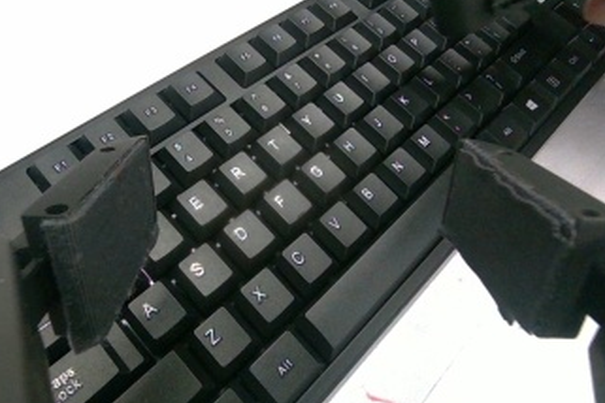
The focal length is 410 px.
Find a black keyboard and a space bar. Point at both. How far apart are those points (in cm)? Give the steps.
Black keyboard: pixel (304, 127), depth ≈ 16.3 cm
Space bar: pixel (342, 311), depth ≈ 13.4 cm
Offset in the image plane ≈ 6.7 cm
Depth offset = 16.3 - 13.4 = 2.9 cm
Distance = √(offset in the image plane² + depth offset²) = √(6.7² + 2.9²) = 7.3 cm
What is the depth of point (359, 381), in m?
0.14
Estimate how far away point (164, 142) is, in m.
0.15
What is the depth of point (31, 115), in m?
0.17
